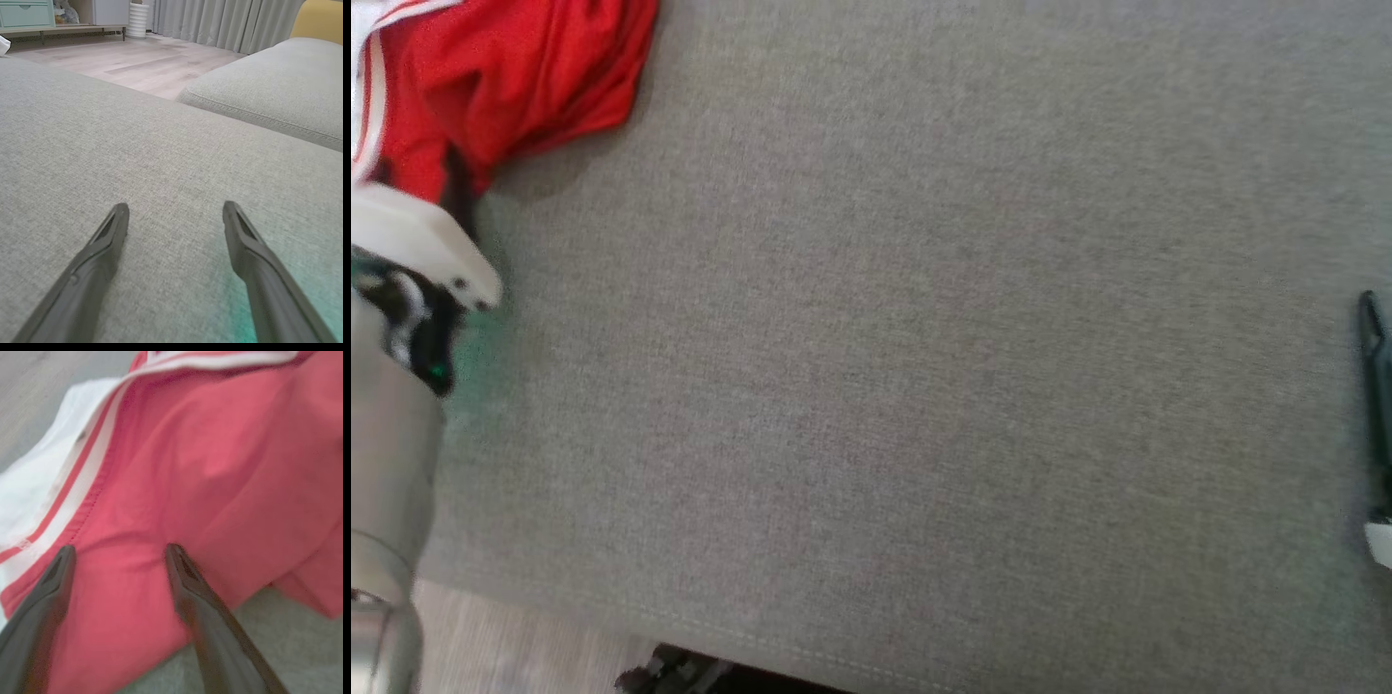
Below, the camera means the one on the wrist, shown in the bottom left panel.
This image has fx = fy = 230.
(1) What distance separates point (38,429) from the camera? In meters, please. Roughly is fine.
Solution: around 0.62 meters
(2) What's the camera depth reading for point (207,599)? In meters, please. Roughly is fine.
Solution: around 0.08 meters
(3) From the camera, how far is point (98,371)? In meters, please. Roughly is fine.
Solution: around 0.76 meters
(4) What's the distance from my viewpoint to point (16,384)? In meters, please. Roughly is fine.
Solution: around 0.69 meters
